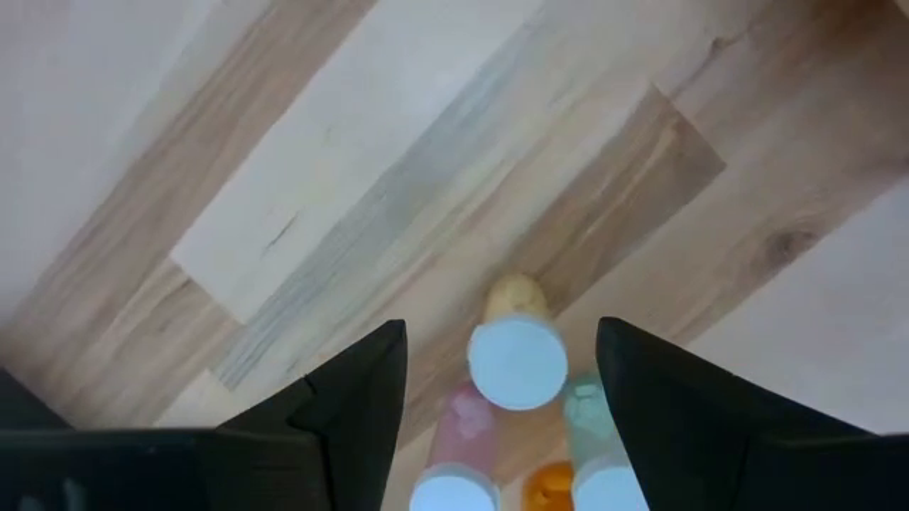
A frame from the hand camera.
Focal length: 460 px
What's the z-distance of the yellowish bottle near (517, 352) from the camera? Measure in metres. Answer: approx. 0.123 meters
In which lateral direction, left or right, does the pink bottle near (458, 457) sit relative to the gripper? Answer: left
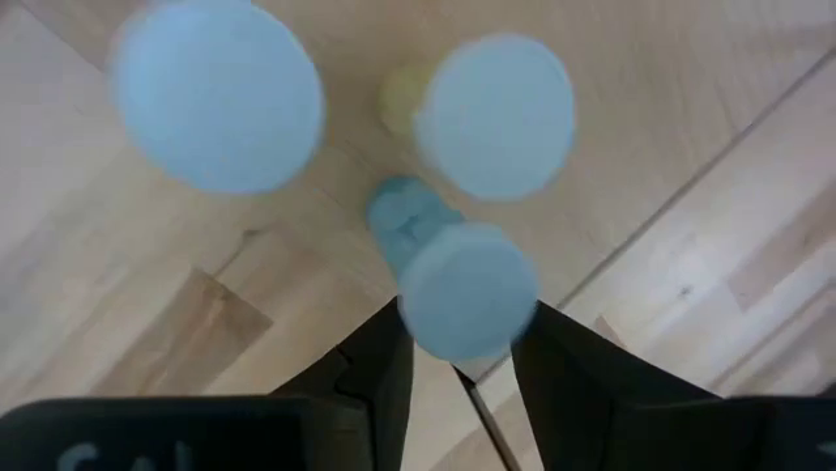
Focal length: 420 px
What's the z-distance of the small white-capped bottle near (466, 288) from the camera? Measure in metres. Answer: approx. 0.082 meters
